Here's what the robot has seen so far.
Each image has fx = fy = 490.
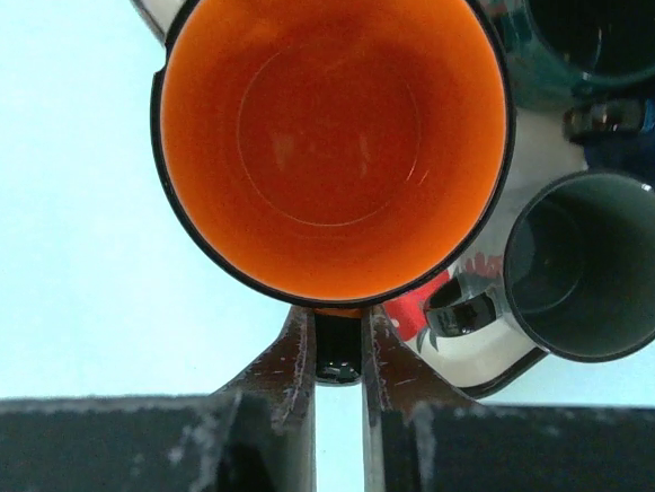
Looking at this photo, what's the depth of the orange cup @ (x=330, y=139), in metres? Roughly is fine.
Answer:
0.15 m
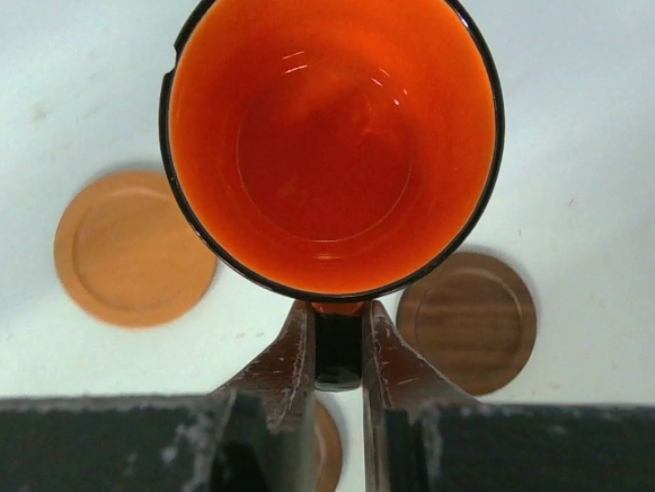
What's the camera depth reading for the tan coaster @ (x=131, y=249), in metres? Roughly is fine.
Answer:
0.28 m
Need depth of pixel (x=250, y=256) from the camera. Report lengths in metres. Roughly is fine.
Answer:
0.13 m
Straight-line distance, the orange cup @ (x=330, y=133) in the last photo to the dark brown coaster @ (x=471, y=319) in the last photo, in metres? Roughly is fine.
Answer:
0.18 m
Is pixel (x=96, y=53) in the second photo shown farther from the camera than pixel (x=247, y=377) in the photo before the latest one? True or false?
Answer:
true
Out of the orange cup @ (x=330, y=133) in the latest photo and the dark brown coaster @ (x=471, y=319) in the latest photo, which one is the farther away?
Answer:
the dark brown coaster
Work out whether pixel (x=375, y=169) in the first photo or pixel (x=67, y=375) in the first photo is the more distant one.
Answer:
pixel (x=67, y=375) in the first photo
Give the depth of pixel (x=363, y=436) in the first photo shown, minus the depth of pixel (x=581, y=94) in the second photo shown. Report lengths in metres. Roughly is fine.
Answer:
-0.27 m
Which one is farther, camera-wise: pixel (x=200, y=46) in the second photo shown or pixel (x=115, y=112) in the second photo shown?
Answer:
pixel (x=115, y=112) in the second photo shown
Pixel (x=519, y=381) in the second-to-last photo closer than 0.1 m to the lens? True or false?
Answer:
false
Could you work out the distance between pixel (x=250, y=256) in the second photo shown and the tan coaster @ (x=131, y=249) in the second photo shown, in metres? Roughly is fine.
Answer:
0.18 m
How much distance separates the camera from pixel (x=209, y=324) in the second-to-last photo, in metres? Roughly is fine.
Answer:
0.31 m
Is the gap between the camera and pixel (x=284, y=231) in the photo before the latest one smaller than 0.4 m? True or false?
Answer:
true
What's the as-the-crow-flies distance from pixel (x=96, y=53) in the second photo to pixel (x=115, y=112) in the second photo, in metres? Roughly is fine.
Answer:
0.04 m
